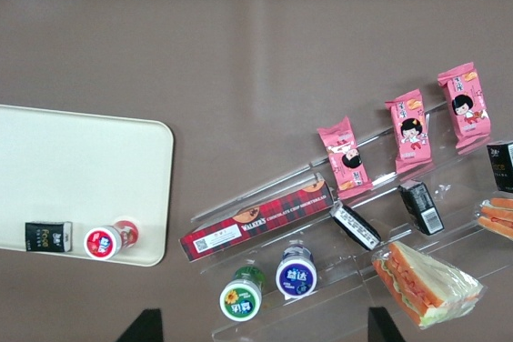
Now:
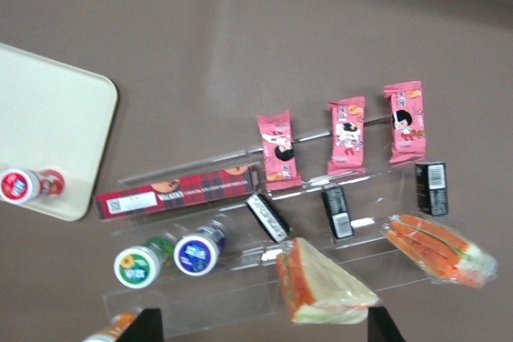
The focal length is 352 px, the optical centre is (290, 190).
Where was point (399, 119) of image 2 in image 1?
[459, 104]
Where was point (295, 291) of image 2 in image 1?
[412, 295]
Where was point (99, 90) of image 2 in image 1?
[155, 135]
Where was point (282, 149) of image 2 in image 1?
[349, 157]
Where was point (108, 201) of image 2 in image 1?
[194, 241]
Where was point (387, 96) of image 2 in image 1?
[443, 84]
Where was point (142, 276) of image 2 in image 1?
[248, 308]
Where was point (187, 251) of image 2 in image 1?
[289, 276]
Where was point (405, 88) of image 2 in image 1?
[459, 72]
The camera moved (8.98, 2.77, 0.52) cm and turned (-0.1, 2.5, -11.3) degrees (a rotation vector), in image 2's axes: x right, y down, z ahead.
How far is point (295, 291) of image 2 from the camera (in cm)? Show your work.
In image 1: (412, 295)
Lens distortion: small
Corrected for the turn = (412, 295) rotated by (0.1, -2.5, 11.3) degrees = (373, 313)
Disparity in x = 373 - 295 = 78 px
Pixels from centre = 373 - 290 = 83 px
Depth = (focal length * move right - pixels from centre * move ahead) / disparity = (352 * 8.98 - 83 * 0.52) / 78 = (3160.96 - 43.16) / 78 = 3117.8 / 78 = 40.0 cm
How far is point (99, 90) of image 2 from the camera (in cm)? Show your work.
In image 1: (155, 135)
Lens distortion: small
Corrected for the turn = (155, 135) rotated by (0.1, -2.5, 11.3) degrees = (151, 106)
Disparity in x = 151 - 99 = 52 px
Pixels from centre = 151 - 290 = -139 px
Depth = (focal length * move right - pixels from centre * move ahead) / disparity = (352 * 8.98 - (-139) * 0.52) / 52 = (3160.96 - (-72.28)) / 52 = 3233.24 / 52 = 62.2 cm
